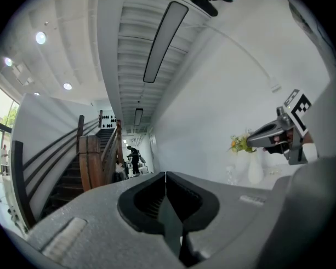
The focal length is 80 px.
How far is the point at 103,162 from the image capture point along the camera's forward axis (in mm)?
878

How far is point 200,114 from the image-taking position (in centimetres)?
106.5

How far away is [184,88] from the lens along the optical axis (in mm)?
1328

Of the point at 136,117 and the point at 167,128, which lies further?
the point at 136,117

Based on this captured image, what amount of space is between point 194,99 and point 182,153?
100.1cm

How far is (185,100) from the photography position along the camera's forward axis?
4.377 ft

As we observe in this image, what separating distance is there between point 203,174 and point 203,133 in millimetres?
594

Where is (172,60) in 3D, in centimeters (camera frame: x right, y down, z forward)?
(9.4, -136.6, 122.6)

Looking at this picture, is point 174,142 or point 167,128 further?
point 167,128

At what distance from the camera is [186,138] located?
1.424 meters

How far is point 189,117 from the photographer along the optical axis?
128.8 cm

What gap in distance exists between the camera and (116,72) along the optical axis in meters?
1.117

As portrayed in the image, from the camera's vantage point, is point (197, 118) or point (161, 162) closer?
point (197, 118)

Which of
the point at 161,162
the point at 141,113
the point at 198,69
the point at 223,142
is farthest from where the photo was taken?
the point at 161,162

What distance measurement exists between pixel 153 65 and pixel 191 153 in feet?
4.785

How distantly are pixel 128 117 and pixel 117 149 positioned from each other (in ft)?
4.358

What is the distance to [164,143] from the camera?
2.360 metres

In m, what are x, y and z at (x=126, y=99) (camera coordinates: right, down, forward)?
(-1.133, -0.963, 2.033)

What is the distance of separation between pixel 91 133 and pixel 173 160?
366.5 cm

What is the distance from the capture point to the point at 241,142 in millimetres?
389

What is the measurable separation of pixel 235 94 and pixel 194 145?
869mm

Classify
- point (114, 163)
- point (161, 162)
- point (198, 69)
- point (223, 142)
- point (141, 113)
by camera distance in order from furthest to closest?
point (161, 162), point (141, 113), point (114, 163), point (198, 69), point (223, 142)

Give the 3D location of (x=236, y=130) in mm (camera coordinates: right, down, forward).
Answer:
(660, -32, 660)
